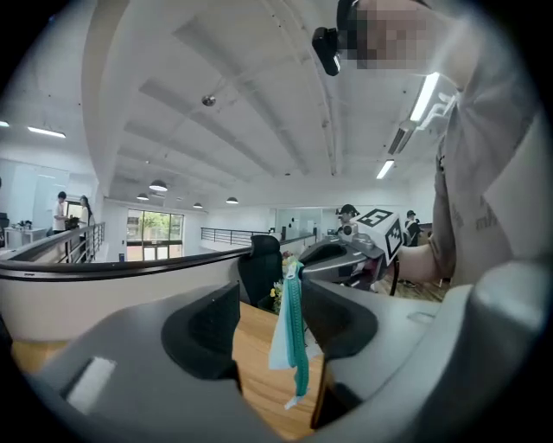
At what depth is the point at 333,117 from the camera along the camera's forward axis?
6.752 ft

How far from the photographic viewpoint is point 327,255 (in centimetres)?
22.7

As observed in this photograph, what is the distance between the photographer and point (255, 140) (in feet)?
11.390

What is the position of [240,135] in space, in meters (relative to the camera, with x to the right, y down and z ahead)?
(-0.915, -2.345, 3.220)

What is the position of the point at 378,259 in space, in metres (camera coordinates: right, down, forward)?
(0.157, 0.060, 0.160)

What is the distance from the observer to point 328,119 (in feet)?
6.874

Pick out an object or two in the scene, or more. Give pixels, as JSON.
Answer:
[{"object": "pouch", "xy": [295, 333]}]

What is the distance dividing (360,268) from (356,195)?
213.70 inches

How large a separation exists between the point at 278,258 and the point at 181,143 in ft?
14.721

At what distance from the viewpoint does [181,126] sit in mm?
2536

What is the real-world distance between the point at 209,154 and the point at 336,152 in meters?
4.167

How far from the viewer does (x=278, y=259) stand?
1.212 meters

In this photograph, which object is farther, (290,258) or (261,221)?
(261,221)

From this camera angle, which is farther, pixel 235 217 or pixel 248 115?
pixel 235 217

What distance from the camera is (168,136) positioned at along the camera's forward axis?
9.103 ft

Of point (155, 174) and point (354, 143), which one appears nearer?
point (354, 143)

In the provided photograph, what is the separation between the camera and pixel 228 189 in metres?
6.521

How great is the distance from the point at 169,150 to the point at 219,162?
73.64 inches
